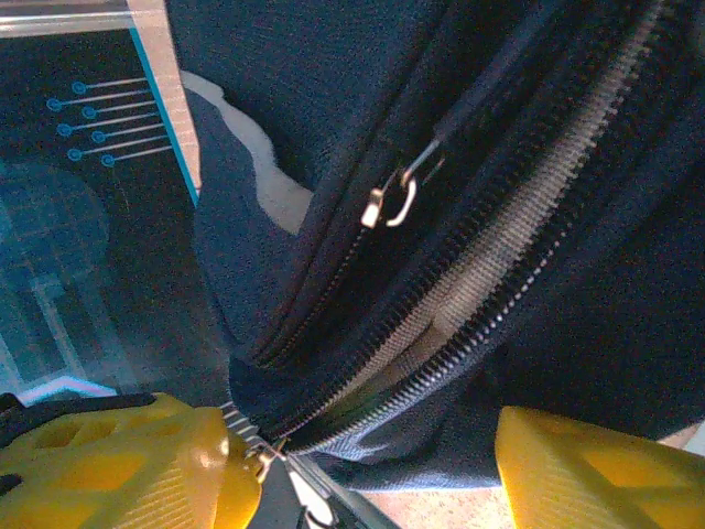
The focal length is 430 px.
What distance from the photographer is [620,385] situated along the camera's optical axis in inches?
3.22

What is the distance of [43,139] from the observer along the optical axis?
0.609 m

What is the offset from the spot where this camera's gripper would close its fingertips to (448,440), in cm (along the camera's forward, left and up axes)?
(0.7, -2.1, -0.5)

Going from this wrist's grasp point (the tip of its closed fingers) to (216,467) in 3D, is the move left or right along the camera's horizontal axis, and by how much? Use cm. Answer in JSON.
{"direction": "left", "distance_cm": 3.0}

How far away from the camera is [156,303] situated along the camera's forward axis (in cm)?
67.7

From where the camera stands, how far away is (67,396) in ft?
2.027

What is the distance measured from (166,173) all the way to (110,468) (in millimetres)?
694

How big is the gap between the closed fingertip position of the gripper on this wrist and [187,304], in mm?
665

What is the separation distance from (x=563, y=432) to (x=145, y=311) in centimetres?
69.7

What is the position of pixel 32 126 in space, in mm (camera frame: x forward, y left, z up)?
(604, 456, 202)

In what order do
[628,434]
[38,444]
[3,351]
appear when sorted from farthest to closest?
1. [3,351]
2. [38,444]
3. [628,434]

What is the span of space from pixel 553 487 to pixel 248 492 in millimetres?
69

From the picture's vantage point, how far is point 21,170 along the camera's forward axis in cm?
59.7

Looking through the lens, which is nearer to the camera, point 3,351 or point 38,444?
point 38,444

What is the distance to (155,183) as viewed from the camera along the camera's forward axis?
0.680 m

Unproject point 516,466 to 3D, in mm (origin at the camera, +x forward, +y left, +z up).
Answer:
(83, -31, -38)

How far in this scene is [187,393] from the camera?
0.696 m

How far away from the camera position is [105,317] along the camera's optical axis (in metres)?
0.643

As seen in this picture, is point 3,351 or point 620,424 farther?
point 3,351

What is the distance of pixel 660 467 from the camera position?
65 mm

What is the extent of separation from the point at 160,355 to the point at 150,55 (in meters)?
0.464

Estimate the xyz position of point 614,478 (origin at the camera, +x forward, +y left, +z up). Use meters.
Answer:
(0.071, -0.043, -0.035)

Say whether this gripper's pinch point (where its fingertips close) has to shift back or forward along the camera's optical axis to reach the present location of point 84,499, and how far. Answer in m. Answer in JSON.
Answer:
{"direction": "back", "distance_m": 0.034}

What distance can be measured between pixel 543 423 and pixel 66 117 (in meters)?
0.753

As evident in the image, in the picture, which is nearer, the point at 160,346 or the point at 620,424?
the point at 620,424

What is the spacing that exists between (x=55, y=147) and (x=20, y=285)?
8.02 inches

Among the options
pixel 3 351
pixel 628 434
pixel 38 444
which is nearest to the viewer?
pixel 628 434
